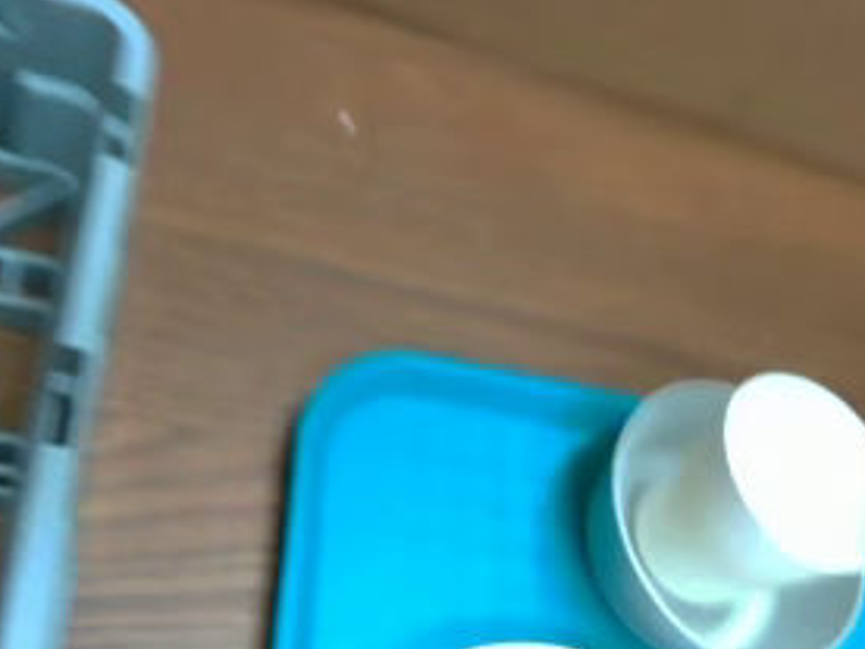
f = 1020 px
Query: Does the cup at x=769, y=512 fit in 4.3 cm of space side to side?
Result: No.
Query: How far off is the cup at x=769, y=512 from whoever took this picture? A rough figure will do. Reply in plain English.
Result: The distance between the lens and the cup at x=769, y=512 is 14 in.
